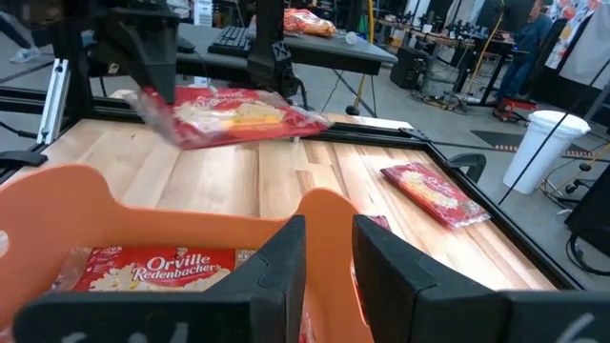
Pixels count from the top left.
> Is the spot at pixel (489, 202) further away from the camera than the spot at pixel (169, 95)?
Yes.
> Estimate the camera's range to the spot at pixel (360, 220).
10.0cm.
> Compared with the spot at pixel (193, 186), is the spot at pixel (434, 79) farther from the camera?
Yes.
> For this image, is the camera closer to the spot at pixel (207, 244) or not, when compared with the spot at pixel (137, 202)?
Yes.
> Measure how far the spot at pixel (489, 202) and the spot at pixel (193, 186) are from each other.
49.8cm.
